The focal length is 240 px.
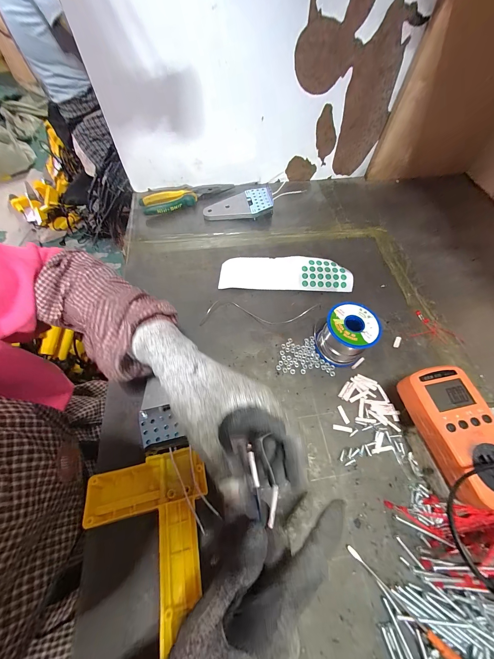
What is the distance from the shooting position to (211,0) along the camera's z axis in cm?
30.4

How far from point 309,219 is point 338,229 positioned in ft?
0.245

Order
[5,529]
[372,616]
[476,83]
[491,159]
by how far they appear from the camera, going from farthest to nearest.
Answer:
[476,83]
[491,159]
[372,616]
[5,529]

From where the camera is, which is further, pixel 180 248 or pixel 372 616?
pixel 180 248

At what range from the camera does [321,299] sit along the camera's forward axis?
395mm

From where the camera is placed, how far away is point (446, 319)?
388mm

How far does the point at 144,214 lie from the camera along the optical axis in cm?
48.8

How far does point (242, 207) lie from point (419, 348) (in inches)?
15.58

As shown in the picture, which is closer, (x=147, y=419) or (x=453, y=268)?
(x=147, y=419)

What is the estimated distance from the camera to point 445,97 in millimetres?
623

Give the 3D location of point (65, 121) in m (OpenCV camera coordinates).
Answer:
(-0.635, -0.726, 0.844)

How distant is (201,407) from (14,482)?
6.74 inches

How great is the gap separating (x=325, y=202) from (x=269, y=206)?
0.156m

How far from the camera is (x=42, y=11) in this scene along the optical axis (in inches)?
23.81

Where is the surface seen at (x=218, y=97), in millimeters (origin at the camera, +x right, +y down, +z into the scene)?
(-49, -396, 413)

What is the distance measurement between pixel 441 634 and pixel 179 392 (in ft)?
1.011

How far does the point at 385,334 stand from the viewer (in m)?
0.367

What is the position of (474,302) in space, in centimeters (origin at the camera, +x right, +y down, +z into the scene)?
(38.3, -4.5, 40.6)

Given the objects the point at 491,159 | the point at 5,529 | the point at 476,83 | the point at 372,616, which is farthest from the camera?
the point at 476,83

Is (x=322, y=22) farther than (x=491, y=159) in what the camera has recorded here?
No

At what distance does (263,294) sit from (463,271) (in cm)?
37.3

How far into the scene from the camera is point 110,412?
294 mm

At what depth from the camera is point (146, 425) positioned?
269mm
